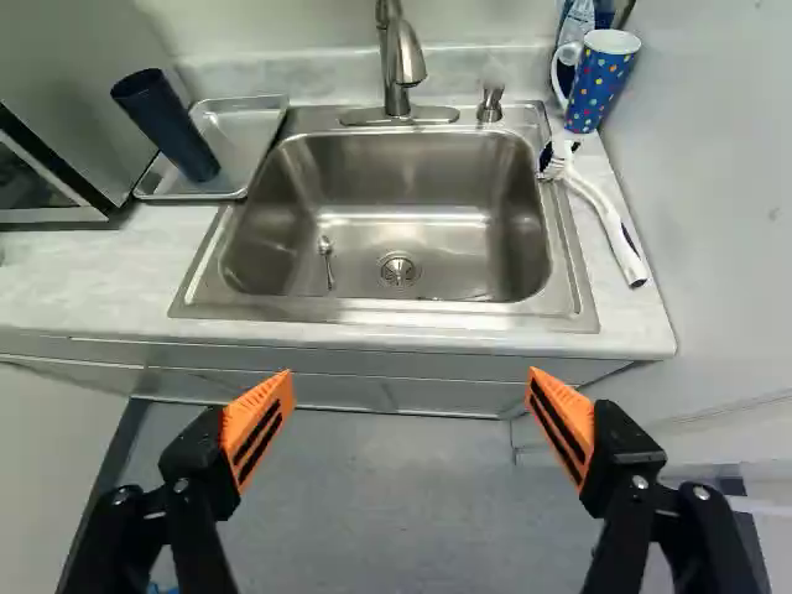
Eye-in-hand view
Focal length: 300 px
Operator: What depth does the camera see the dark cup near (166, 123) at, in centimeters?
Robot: 48.0 cm
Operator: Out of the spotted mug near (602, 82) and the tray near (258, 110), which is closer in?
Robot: The spotted mug
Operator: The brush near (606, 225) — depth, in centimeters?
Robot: 45.7 cm
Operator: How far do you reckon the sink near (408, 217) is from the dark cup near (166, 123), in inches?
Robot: 19.8 in
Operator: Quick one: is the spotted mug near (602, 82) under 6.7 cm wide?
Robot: No
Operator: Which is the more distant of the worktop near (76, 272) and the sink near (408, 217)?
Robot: The sink
